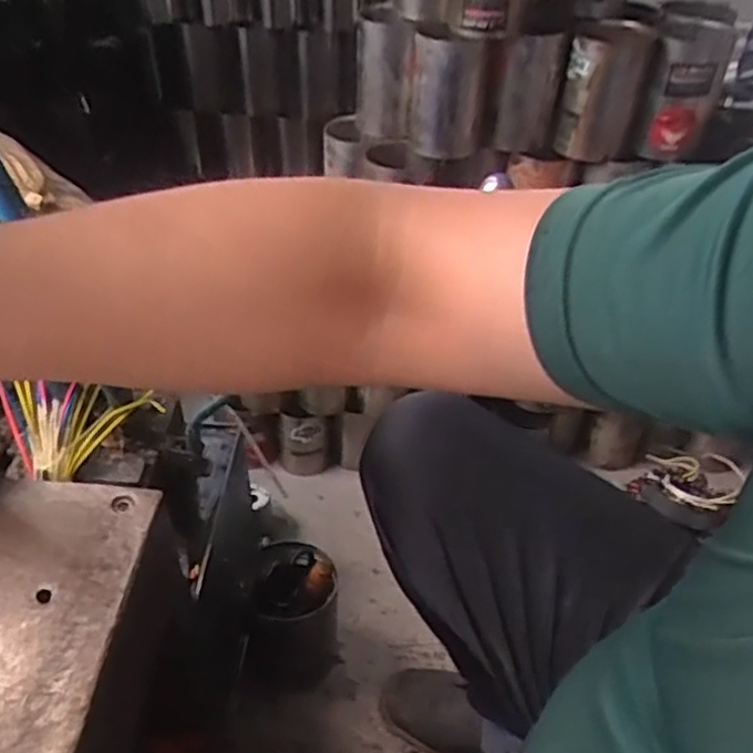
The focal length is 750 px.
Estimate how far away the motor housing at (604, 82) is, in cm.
91.7
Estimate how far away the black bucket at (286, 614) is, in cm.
98.0
